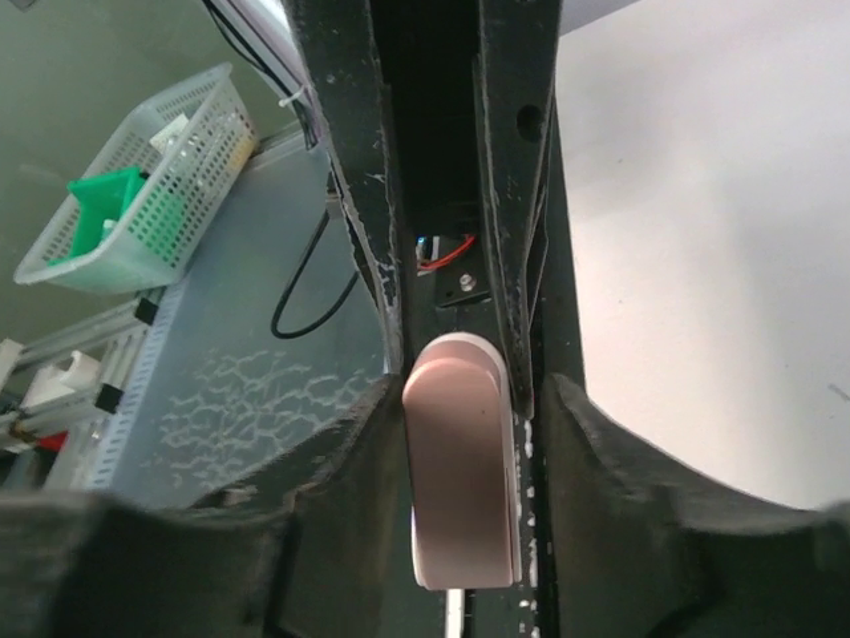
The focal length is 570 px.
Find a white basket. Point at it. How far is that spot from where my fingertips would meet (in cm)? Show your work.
Where the fingertips would meet: pixel (472, 385), depth ≈ 14.9 cm
White basket: pixel (140, 258), depth ≈ 68.5 cm
Forward = object depth − fingertip depth = 68.5 − 14.9 = 53.6 cm
Right of the fingertips ≈ -40.8 cm
Down from the fingertips ≈ -9.1 cm
Straight-line distance = √(forward² + right² + down²) = √(53.6² + (-40.8)² + (-9.1)²) = 68.0 cm
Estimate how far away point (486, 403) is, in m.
0.125
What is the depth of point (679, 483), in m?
0.081
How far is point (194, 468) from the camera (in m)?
0.527
